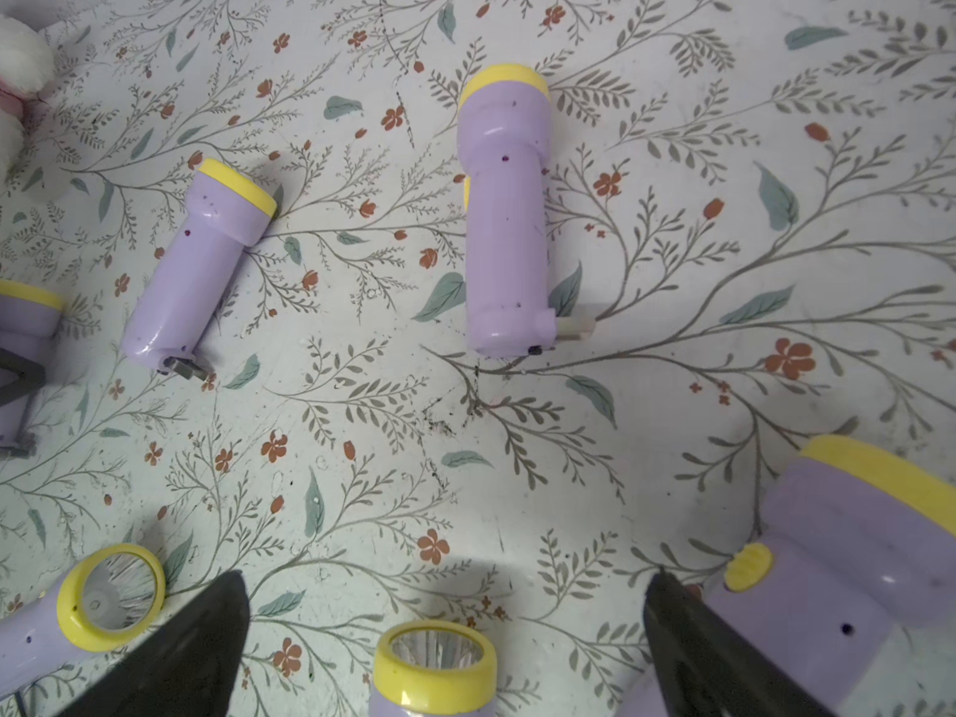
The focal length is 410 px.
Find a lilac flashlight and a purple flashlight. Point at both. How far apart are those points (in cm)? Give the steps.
Lilac flashlight: pixel (231, 207), depth ≈ 24.4 cm
Purple flashlight: pixel (503, 130), depth ≈ 18.6 cm
Gap across the image ≈ 15.3 cm
Depth gap = 24.4 - 18.6 = 5.8 cm
Distance = √(gap across the image² + depth gap²) = √(15.3² + 5.8²) = 16.4 cm
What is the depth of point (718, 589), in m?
0.134
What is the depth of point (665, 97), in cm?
20.8
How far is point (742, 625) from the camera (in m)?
0.122
